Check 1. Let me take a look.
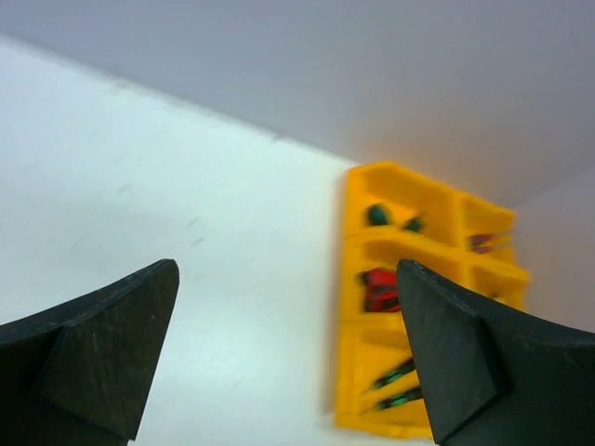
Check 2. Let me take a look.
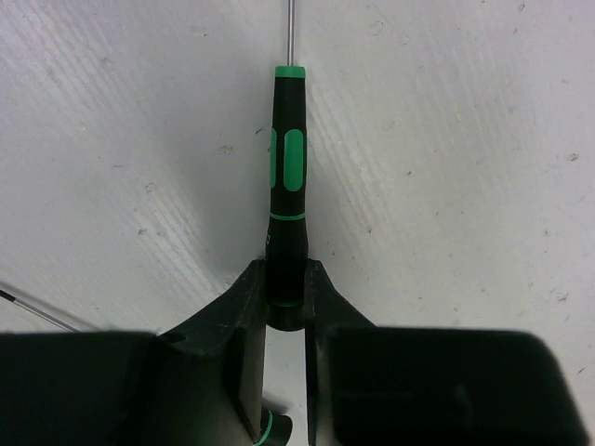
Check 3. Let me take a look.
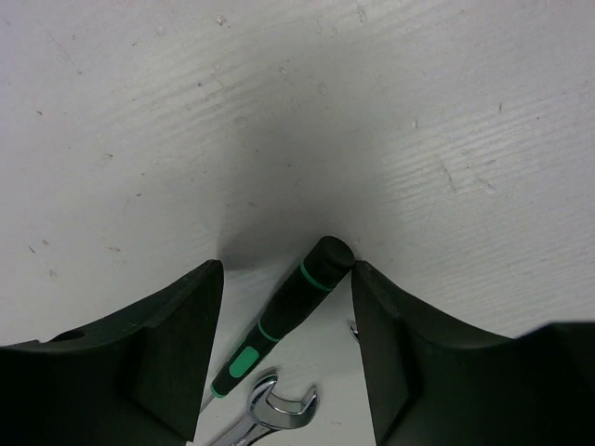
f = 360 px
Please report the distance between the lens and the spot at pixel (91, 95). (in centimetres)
12.7 centimetres.
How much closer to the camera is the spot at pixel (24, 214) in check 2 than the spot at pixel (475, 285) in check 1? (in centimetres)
43.7 centimetres.
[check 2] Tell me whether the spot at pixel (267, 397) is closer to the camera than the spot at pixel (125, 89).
No.
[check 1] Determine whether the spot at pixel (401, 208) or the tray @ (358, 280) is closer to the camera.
The tray @ (358, 280).
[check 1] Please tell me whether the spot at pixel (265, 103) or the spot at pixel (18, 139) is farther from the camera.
The spot at pixel (265, 103).
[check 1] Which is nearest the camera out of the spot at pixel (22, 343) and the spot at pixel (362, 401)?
The spot at pixel (22, 343).
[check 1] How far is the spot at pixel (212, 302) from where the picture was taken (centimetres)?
41.7 centimetres.
